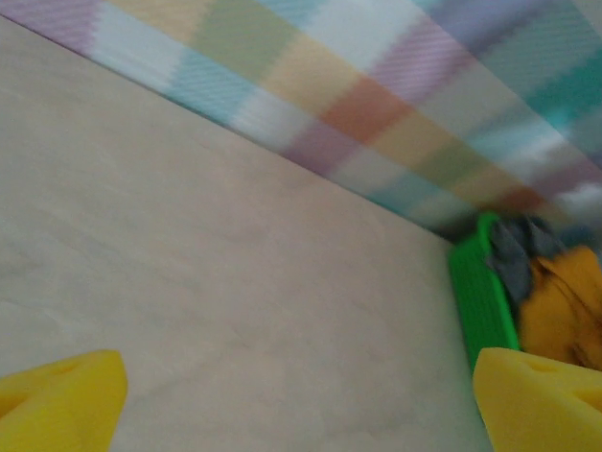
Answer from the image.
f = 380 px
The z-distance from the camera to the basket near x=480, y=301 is 60.2 centimeters.
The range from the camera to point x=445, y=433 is 52.5 centimeters.
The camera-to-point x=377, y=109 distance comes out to 47.5 centimeters.
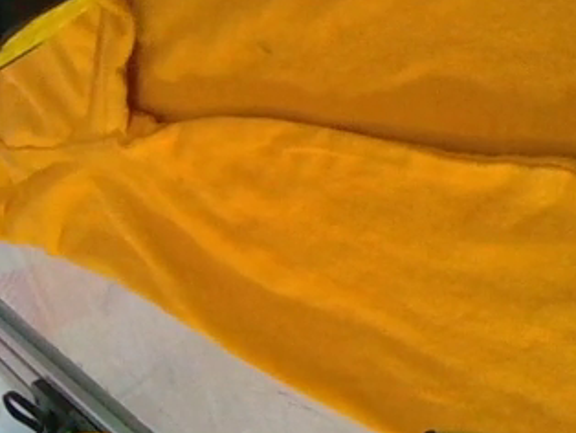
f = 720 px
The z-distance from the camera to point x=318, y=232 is 25.4 centimeters.
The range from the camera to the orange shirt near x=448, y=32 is 18.9 centimeters.
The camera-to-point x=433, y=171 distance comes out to 20.5 centimeters.
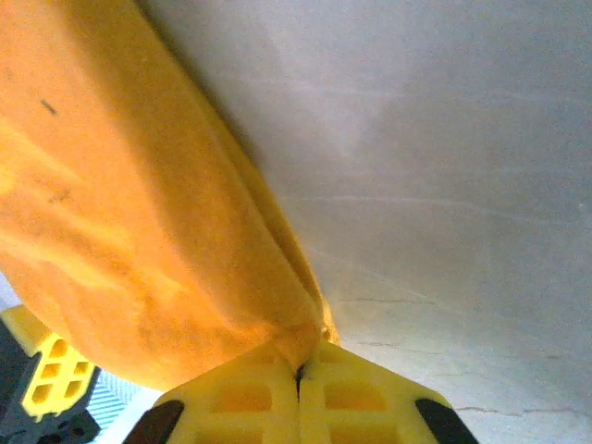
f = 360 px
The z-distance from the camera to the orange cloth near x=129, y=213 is 8.9 centimeters.
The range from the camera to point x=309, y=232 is 8.1 centimeters.
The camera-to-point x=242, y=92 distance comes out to 6.6 centimeters.
